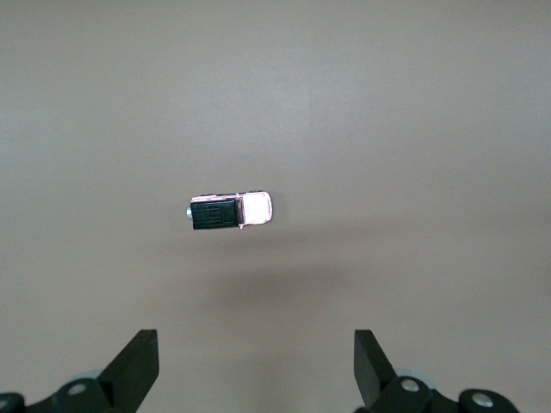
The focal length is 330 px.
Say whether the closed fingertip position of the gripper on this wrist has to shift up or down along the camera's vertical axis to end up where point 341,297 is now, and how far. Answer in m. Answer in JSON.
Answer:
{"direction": "down", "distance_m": 0.087}

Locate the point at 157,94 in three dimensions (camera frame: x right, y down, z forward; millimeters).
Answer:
(-188, -182, 521)

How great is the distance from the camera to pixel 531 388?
59.5 cm

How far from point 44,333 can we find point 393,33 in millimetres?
771

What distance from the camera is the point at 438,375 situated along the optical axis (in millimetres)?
594

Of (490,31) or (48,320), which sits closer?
(490,31)

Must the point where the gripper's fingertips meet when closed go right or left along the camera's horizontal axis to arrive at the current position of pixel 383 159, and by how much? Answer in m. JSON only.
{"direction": "right", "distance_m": 0.179}

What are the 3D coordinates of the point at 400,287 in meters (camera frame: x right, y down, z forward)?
(0.209, 0.133, 0.568)

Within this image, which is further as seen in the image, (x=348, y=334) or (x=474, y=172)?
(x=348, y=334)

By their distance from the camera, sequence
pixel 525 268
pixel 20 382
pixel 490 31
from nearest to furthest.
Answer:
pixel 490 31, pixel 525 268, pixel 20 382

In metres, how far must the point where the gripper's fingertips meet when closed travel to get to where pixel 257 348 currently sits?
0.464

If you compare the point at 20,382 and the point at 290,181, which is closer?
the point at 290,181

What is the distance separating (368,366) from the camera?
0.407ft

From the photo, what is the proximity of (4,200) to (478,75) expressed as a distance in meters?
0.789

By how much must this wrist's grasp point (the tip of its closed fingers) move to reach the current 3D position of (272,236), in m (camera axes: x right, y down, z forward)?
(0.001, -0.019, 0.393)

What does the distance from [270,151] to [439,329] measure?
42.6 cm

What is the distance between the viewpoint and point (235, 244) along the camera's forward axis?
0.560 meters

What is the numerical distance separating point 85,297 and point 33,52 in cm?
40.3

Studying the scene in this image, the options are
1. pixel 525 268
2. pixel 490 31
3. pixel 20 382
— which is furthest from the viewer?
pixel 20 382

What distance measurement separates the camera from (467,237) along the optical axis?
0.552m

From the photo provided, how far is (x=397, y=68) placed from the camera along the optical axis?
1.674ft

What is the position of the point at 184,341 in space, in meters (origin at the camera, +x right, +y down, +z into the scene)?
(-0.166, 0.232, 0.588)

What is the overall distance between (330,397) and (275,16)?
65.0 centimetres

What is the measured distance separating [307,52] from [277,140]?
0.140 m

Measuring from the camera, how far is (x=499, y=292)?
567 mm

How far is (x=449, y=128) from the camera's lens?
0.524 metres

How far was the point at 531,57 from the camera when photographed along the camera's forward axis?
1.659 ft
